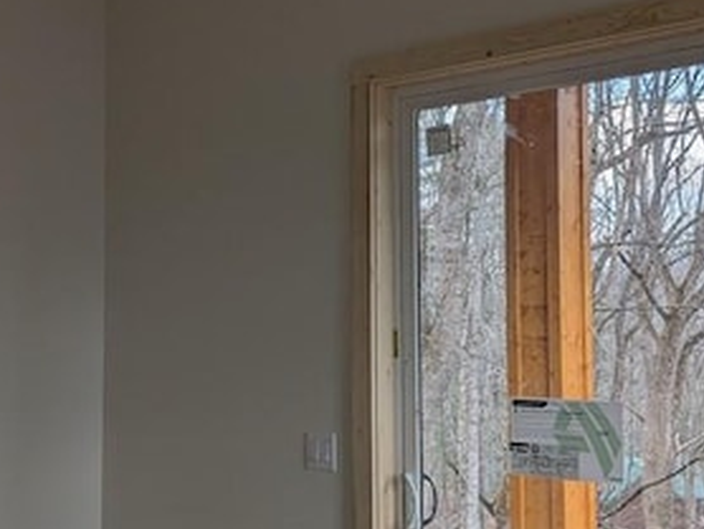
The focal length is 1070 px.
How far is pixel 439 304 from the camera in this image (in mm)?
3399

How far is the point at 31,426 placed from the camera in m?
3.99

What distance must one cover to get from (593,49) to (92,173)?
212 centimetres

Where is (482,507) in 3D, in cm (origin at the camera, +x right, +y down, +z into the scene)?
(39, 73, 325)

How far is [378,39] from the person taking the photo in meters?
3.46

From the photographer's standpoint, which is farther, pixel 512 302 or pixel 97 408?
pixel 97 408

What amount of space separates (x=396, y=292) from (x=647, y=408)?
0.88 metres

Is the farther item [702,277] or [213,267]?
[213,267]

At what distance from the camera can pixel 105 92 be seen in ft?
14.1

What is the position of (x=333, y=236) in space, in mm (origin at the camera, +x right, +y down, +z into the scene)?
(-64, -93, 3532)

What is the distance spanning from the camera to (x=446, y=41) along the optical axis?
327 cm

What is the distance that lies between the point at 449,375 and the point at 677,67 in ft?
3.75

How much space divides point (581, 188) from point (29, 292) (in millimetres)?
2100

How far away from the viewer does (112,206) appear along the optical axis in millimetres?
4247

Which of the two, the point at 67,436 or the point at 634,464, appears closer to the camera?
the point at 634,464

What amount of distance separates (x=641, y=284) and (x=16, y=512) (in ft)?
7.88

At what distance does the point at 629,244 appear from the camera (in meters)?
3.02

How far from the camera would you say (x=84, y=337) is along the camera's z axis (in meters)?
4.18

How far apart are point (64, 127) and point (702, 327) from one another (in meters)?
2.53

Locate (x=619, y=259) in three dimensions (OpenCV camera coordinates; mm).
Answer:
(749, -15, 3035)

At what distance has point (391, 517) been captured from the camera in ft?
11.2
